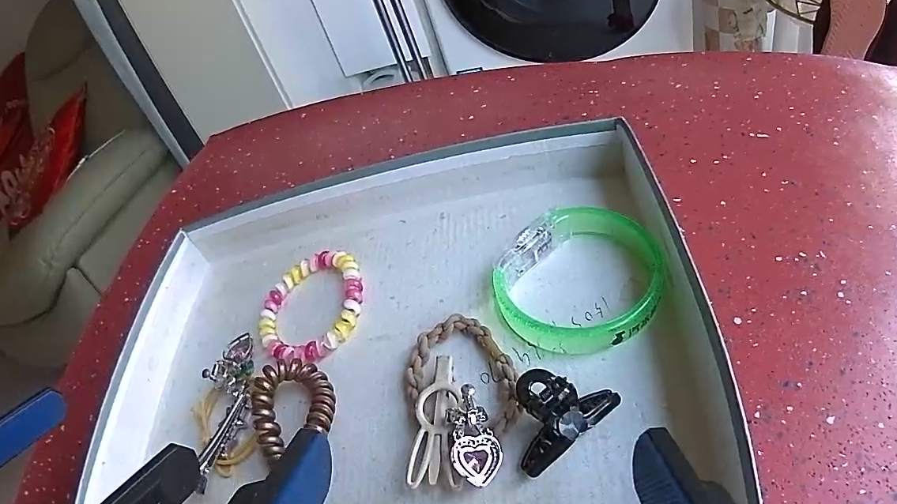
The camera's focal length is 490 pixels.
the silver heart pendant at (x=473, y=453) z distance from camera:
16.9 centimeters
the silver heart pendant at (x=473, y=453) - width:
1.8 centimeters
